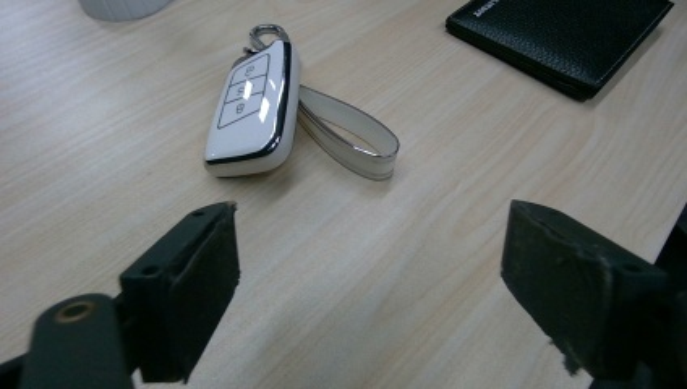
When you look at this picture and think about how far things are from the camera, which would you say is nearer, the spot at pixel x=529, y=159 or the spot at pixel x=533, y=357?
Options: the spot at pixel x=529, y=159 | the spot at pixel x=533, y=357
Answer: the spot at pixel x=533, y=357
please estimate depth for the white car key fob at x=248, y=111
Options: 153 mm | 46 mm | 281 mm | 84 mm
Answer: 153 mm
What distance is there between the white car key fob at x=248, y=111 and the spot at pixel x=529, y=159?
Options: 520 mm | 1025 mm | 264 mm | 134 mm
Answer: 134 mm
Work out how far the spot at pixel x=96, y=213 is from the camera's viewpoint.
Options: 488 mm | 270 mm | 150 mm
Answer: 150 mm
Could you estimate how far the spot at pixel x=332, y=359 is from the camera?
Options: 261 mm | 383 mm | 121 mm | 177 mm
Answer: 121 mm
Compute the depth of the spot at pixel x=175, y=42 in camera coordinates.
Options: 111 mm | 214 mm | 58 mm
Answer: 214 mm
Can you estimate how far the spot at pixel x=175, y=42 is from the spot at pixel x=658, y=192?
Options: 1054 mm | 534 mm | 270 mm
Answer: 270 mm
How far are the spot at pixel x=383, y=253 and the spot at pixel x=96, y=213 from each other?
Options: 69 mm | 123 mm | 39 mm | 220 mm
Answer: 123 mm
